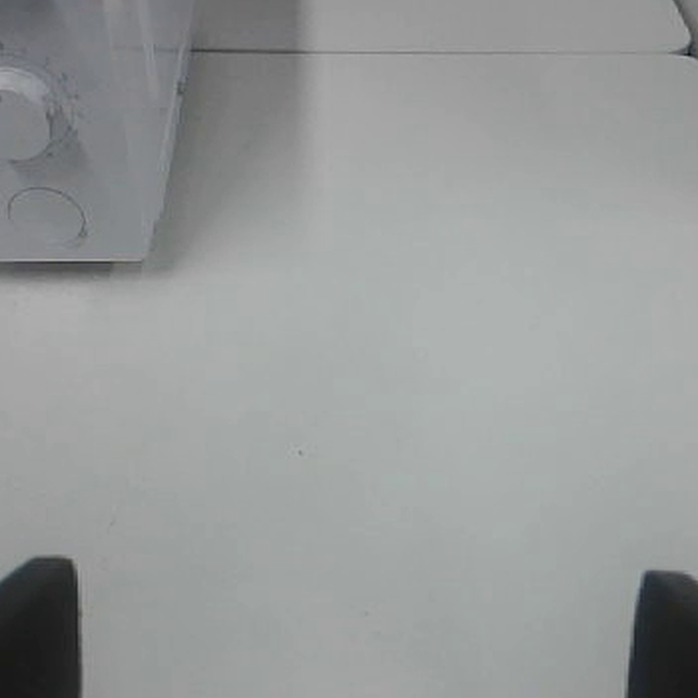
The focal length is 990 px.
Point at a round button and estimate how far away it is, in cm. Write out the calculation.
Location: (48, 216)
Edges: (8, 216), (82, 216)
Size in pixels = 82 - 8 = 74 px
Real size ≈ 3.5 cm
Distance from the camera = focal length * real size / size in pixels = 990 * 3.5 / 74 = 46.8 cm
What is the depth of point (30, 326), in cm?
49.5
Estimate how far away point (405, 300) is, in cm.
50.7
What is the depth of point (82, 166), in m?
0.47
